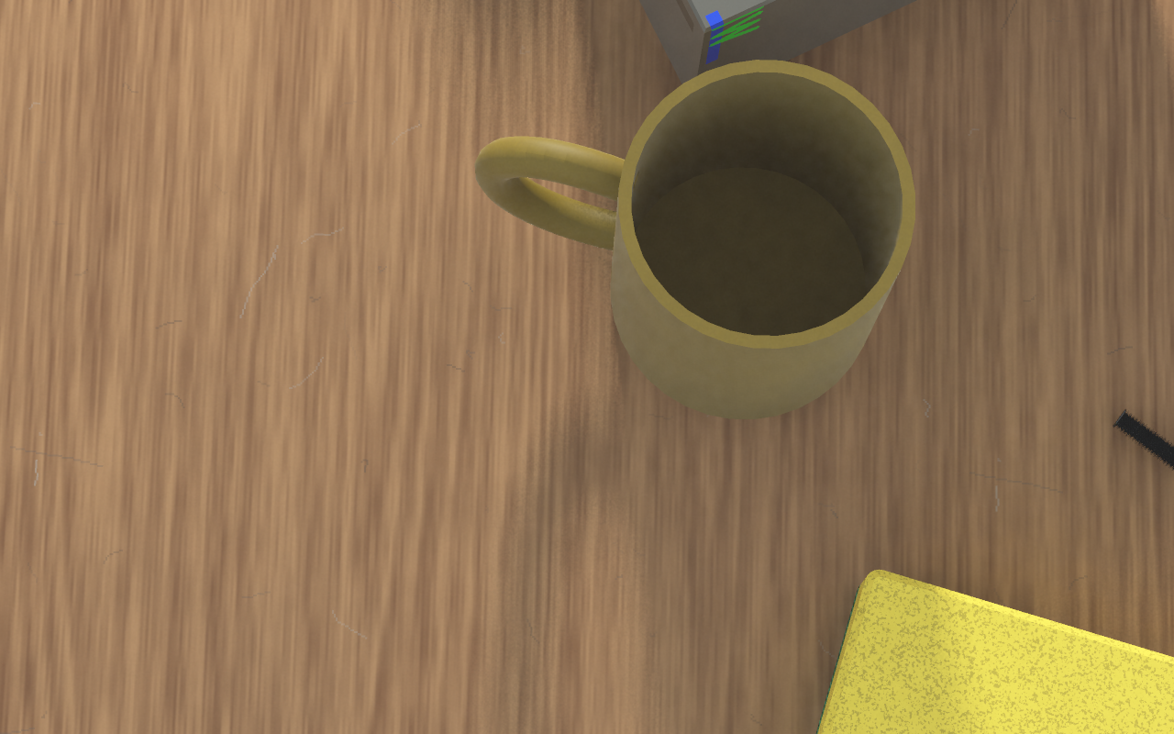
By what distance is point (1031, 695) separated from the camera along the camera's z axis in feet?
2.547

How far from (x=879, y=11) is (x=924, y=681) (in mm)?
177

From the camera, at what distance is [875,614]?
0.780m

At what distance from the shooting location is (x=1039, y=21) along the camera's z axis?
0.836m

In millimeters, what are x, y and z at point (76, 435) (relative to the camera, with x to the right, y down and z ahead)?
(-130, 17, 811)

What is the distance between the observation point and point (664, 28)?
2.685 ft

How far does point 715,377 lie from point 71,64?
0.195 m

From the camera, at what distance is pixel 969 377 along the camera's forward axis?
0.817m

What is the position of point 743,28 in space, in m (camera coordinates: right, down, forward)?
(0.038, -0.083, 0.782)

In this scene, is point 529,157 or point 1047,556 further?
point 1047,556

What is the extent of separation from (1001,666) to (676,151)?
14.9cm

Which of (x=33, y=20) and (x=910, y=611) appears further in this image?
(x=33, y=20)

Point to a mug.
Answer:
(734, 231)

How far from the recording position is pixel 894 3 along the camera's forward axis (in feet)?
2.716

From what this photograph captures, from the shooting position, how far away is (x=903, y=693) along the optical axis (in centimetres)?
77.6

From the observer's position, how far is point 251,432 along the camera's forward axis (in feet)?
2.664

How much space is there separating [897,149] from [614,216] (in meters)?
0.090
